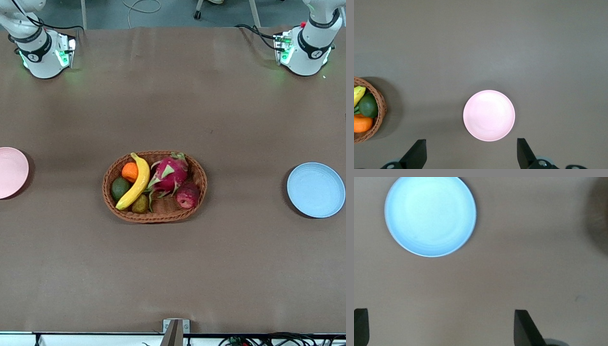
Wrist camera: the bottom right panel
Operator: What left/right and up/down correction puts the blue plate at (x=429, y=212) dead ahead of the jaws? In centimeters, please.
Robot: left by 5.2 centimetres and up by 6.9 centimetres
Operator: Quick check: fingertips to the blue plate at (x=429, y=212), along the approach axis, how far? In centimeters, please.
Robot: approximately 40.6 centimetres
